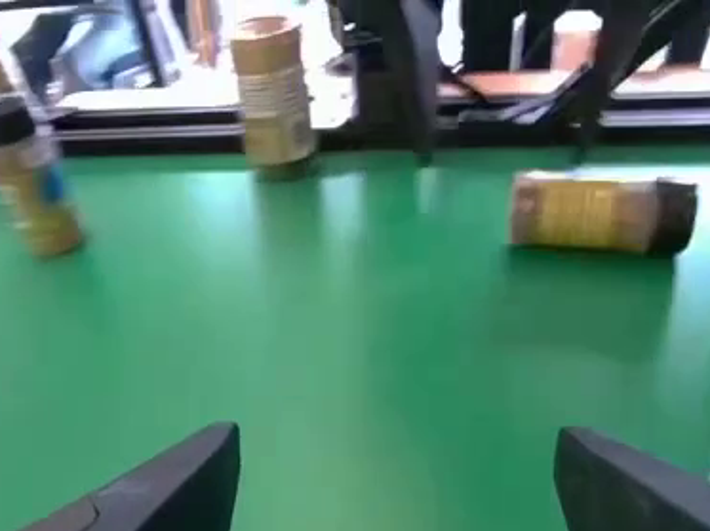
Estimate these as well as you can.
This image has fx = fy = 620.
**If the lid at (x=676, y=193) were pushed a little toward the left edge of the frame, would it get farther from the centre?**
no

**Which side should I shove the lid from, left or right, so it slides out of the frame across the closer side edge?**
left

